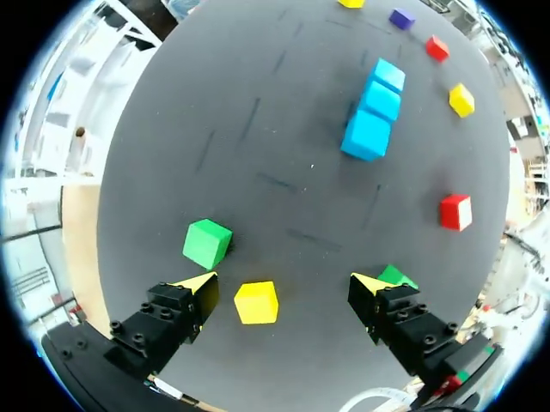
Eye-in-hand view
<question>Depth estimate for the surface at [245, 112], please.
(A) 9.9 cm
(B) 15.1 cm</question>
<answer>(B) 15.1 cm</answer>
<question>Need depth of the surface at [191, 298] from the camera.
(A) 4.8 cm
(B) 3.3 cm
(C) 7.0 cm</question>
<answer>(C) 7.0 cm</answer>
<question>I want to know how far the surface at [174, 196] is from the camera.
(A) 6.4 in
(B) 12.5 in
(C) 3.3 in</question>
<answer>(A) 6.4 in</answer>
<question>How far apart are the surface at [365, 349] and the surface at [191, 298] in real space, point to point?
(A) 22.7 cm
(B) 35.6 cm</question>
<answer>(A) 22.7 cm</answer>
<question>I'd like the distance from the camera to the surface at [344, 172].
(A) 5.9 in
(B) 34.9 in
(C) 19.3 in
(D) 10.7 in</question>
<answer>(A) 5.9 in</answer>
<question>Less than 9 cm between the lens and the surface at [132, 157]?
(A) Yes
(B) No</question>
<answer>(B) No</answer>
